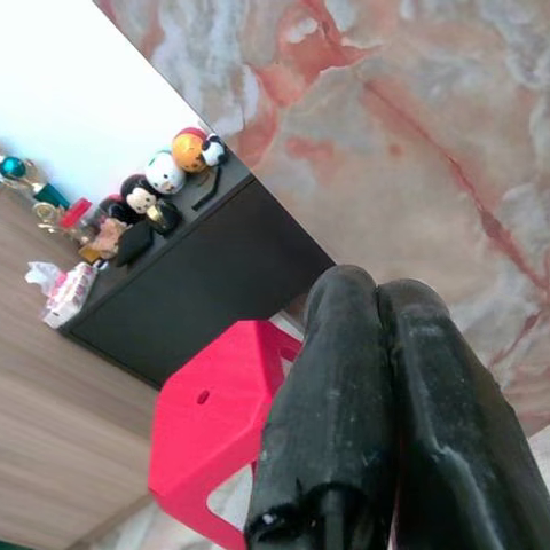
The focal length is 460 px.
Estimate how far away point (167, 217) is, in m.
1.07
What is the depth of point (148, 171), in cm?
126.4
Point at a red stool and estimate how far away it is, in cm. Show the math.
Position in the image: (213, 403)
Opposite edges: (187, 524), (243, 321)
Size in the image = sqrt((243 - 187)^2 + (524 - 321)^2) = 211 px
Actual size ≈ 34.5 cm
Depth = focal length * actual size / size in the image = 460 * 34.5 / 211 = 75.2 cm
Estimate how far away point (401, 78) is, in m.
0.35
